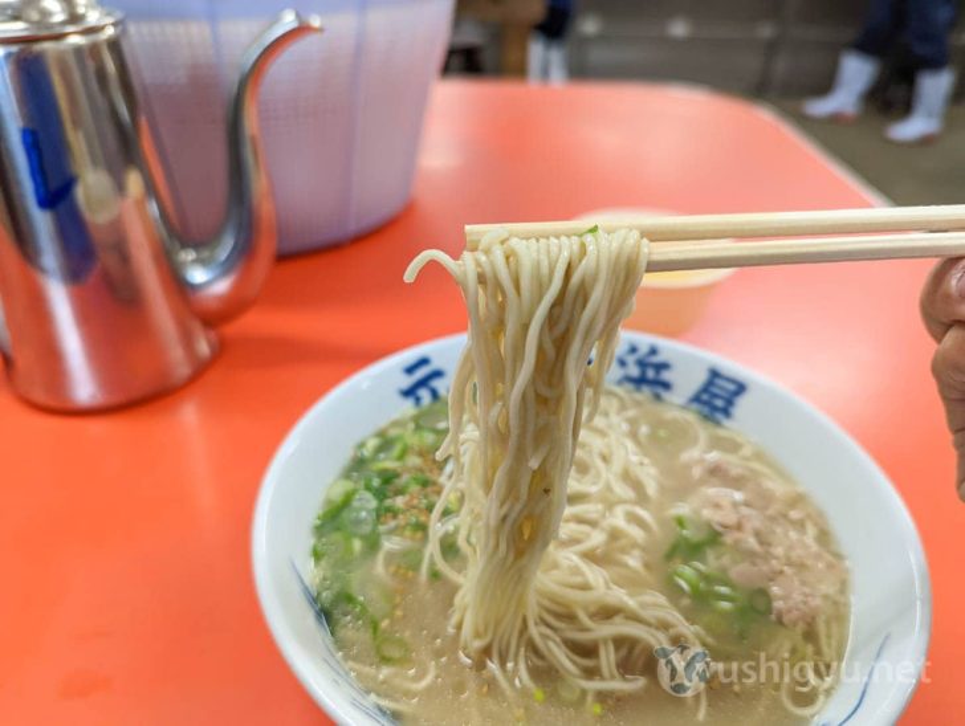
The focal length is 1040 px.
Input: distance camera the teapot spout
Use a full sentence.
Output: The z-distance from the camera to the teapot spout is 42.7 cm.
